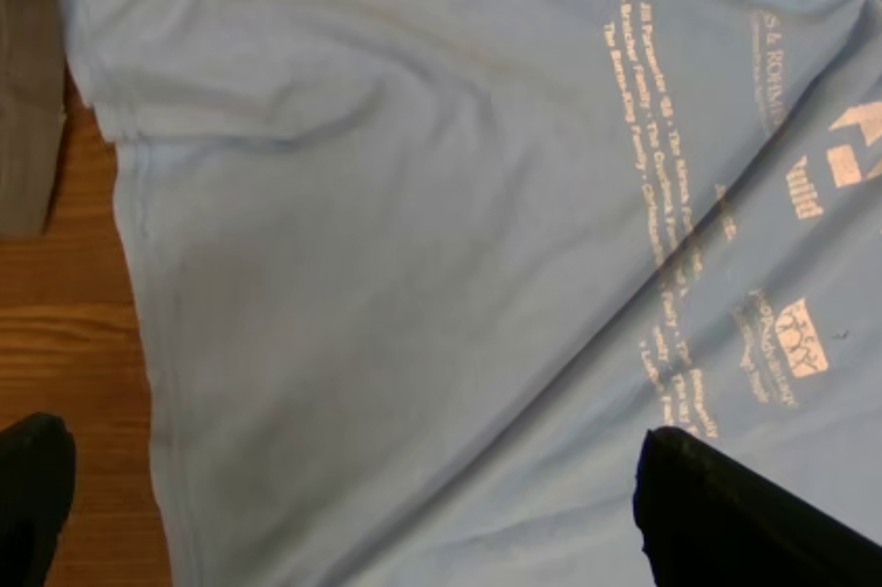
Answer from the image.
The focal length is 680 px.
**how far sideways is the grey garment seen at 554,97 from the tool tip
Measure in cm. Tell me briefly.**
It comes to 9.2 cm right.

**What's the z-distance of the grey garment seen at 554,97 from the camera? Measure in cm. Tell me briefly.**
I'd estimate 32.0 cm.

